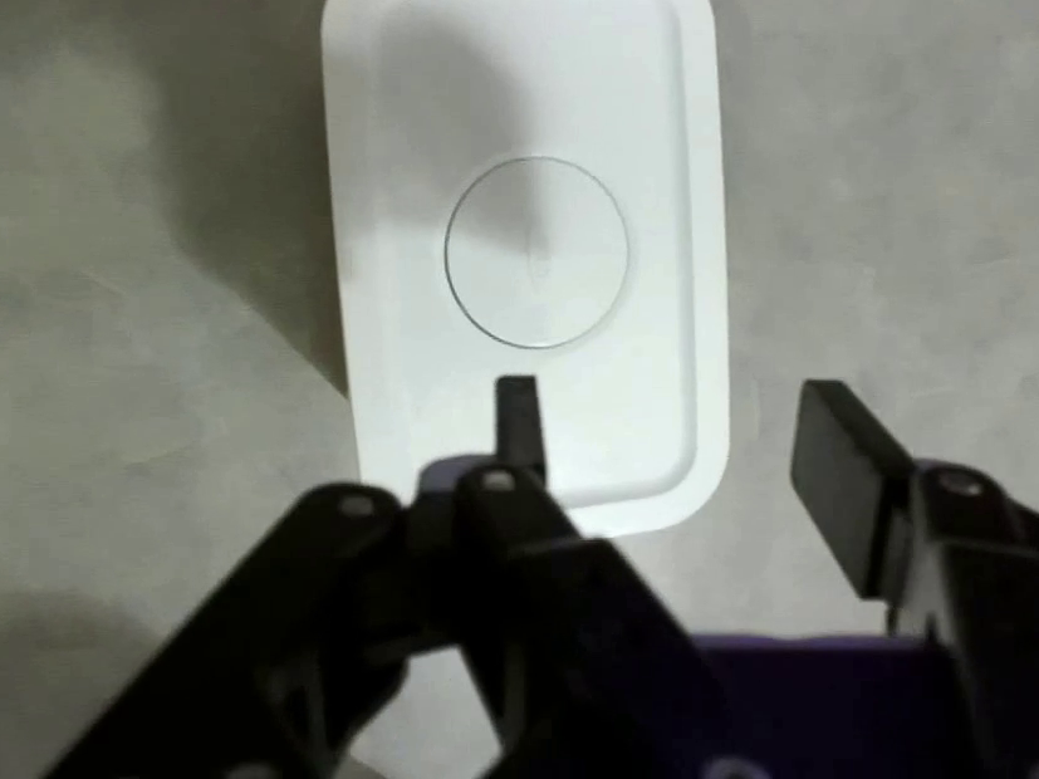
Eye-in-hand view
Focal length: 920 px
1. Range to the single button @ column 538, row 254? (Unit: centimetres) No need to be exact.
approx. 24 centimetres
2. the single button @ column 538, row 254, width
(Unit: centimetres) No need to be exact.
approx. 5 centimetres
